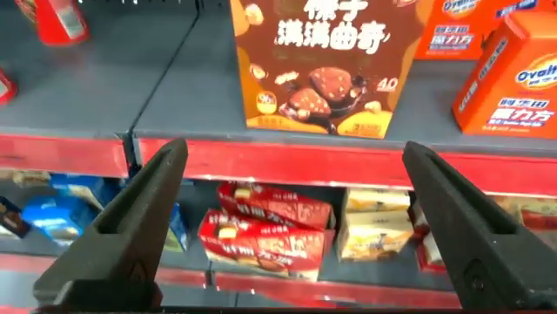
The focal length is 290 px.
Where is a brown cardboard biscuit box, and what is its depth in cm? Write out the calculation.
Location: (325, 49)
Edges: (239, 69), (408, 69)
Apparent size = 408 − 239 = 169 px
Physical size ≈ 13.3 cm
Depth = focal length × physical size ÷ apparent size = 290 × 13.3 ÷ 169 = 22.8 cm
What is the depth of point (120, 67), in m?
0.373
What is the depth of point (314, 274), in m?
0.563
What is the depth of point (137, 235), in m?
0.077
